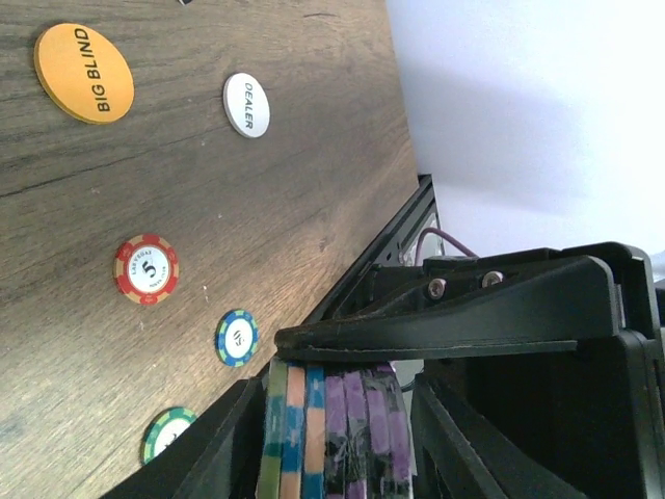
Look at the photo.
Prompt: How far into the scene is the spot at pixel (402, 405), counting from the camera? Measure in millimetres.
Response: 75 millimetres

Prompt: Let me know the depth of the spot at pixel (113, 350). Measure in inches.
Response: 8.5 inches

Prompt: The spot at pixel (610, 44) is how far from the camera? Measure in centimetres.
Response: 51.6 centimetres

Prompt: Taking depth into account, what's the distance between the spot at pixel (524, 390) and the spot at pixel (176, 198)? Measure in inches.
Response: 8.6 inches

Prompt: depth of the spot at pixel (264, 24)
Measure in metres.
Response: 0.332 metres

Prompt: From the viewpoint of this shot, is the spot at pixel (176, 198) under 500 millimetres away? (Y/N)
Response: Y

